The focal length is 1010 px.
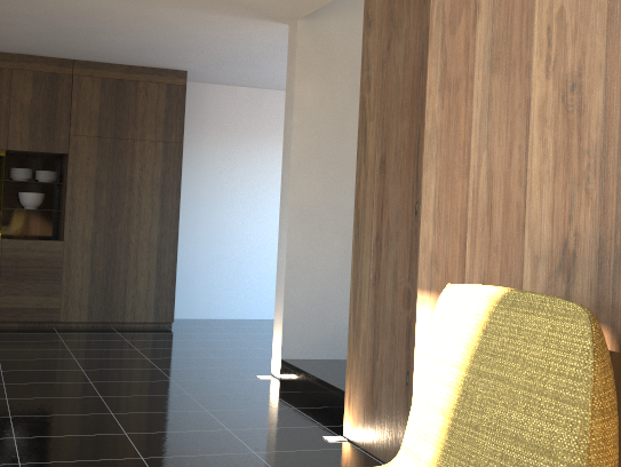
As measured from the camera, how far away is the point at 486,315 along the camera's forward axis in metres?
1.95

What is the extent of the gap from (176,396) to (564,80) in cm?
506

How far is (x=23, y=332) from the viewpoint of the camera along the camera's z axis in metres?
9.93

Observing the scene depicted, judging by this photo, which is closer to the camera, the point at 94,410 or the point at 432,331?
the point at 432,331

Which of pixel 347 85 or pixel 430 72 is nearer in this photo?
pixel 430 72

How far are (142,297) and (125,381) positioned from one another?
3.41 metres

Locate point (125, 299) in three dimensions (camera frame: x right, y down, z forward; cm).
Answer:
(-189, 67, 1064)

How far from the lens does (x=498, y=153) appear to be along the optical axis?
2.45 m

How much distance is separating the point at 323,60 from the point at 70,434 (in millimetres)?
3428

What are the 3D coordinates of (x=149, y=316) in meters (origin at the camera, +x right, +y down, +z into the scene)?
(-1.66, 0.85, 10.72)

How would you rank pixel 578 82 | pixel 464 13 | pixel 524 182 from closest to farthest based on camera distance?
pixel 578 82
pixel 524 182
pixel 464 13

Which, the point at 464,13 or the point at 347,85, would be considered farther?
the point at 347,85

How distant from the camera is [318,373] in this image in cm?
700

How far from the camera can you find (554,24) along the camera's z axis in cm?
222

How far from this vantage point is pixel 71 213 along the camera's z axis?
1045cm

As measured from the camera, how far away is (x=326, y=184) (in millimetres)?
7681

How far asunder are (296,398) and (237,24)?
9.77 ft

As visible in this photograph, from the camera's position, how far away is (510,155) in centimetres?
239

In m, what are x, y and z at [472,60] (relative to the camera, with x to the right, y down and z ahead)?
(0.42, -0.45, 2.60)

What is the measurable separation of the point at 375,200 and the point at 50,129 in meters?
5.82

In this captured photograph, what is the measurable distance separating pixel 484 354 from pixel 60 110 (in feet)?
29.7

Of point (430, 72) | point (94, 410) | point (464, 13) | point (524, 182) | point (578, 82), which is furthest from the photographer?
point (94, 410)

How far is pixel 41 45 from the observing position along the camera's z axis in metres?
9.60
